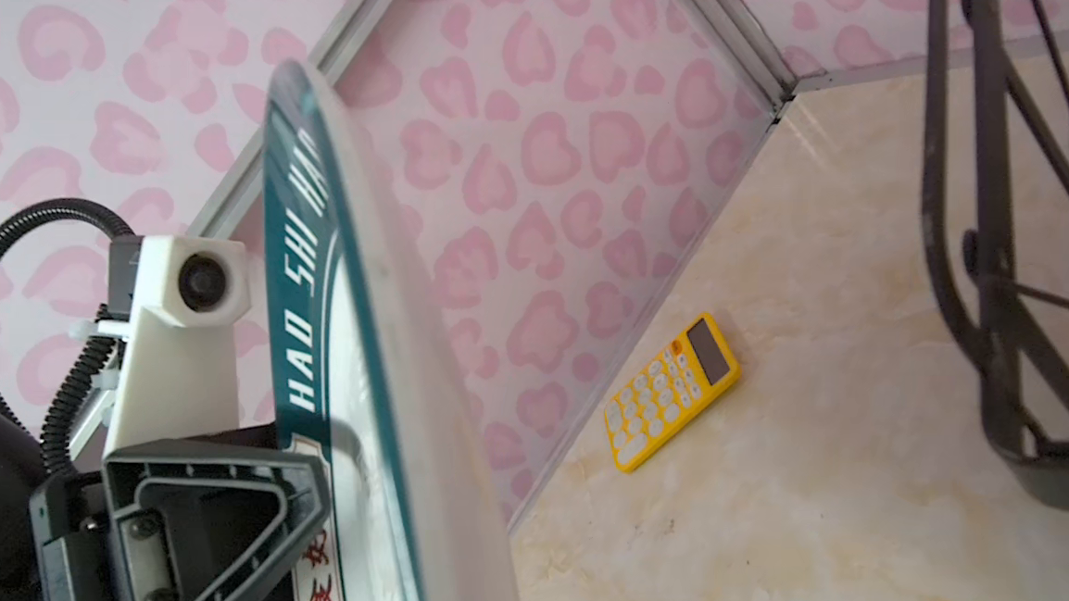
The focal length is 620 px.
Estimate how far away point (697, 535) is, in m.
0.47
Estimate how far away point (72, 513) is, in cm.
19.9
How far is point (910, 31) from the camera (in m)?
0.56
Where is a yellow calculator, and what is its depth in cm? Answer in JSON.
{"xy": [674, 391], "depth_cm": 54.8}
